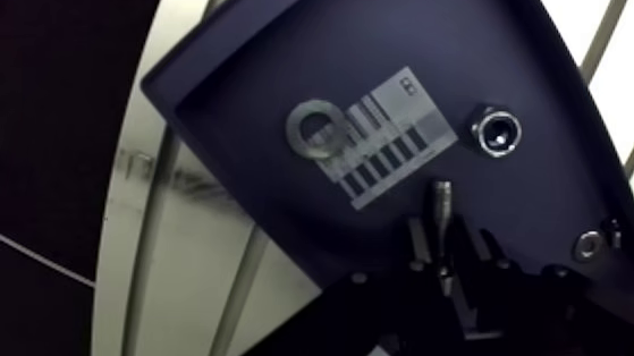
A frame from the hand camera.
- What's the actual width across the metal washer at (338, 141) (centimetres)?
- 2.2 centimetres.
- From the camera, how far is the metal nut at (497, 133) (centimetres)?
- 16.3 centimetres.
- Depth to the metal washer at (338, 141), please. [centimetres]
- 16.5 centimetres.
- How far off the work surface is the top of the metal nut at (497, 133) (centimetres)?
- 1.8 centimetres.
